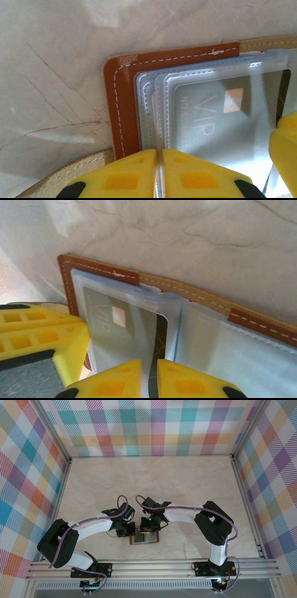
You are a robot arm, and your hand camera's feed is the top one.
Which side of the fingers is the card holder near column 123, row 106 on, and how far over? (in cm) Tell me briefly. From here, 1.4 centimetres to the left.
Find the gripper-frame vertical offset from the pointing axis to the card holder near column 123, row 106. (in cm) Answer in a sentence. I'd say 2.8 centimetres up.
